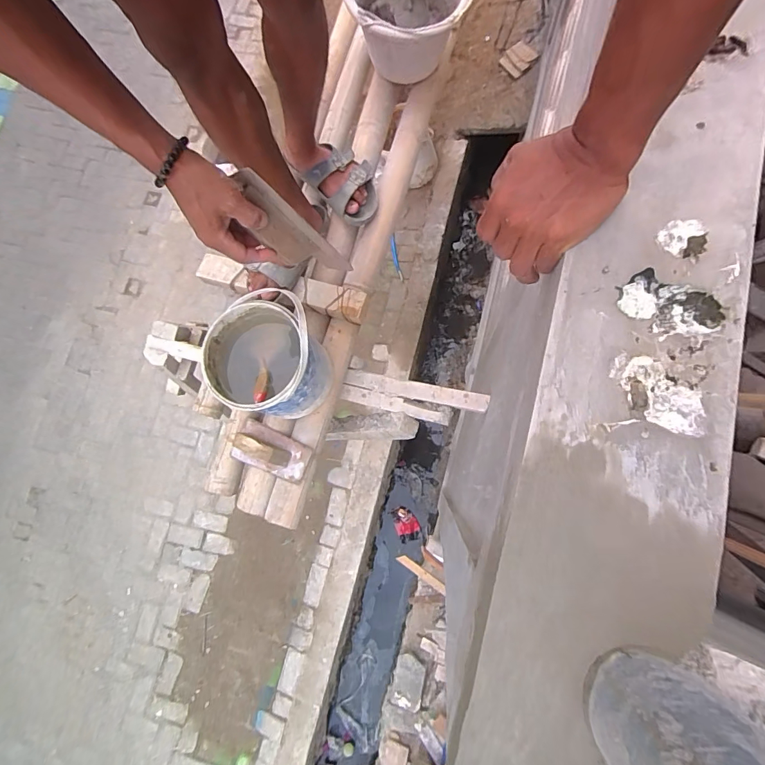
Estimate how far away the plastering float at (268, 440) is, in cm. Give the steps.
Endpoints: (235, 435), (305, 470)
True size ≈ 15.5 cm
Size in pixels = √((305 - 235)² + (470 - 435)²) = 78 px
Focal length ≈ 420 px
Distance = focal length · true size / size in pixels = 420 · 15.5 / 78 = 83.5 cm
